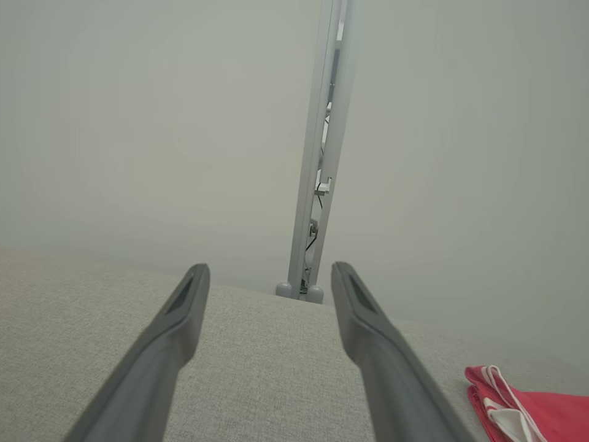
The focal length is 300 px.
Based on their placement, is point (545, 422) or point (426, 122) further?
point (426, 122)

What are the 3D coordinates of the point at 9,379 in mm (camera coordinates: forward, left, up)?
(213, 234, -130)

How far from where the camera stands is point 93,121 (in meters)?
0.66

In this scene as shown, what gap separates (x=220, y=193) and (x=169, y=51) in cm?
29.8

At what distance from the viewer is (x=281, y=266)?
0.72 m

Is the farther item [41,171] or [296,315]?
[41,171]

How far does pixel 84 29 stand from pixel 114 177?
30.4 cm

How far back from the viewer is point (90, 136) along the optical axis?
2.183ft

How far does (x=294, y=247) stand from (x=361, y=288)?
616 mm

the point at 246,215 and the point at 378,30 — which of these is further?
the point at 246,215

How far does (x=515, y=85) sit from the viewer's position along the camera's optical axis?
0.57m

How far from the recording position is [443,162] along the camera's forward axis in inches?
24.48

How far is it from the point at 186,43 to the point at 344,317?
0.68m

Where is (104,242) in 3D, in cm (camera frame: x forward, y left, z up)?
(73.5, 48.9, -5.5)

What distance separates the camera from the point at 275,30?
58.7 centimetres

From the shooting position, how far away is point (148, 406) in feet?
0.18

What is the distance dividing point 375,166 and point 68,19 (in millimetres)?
700

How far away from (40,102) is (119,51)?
9.31 inches

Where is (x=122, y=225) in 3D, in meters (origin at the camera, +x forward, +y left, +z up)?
(0.718, 0.428, -0.010)

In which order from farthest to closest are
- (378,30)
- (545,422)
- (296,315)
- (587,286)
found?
(587,286)
(378,30)
(296,315)
(545,422)

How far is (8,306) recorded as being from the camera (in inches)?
11.85

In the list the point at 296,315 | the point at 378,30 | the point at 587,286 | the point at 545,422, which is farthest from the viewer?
the point at 587,286

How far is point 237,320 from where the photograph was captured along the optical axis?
1.133 feet
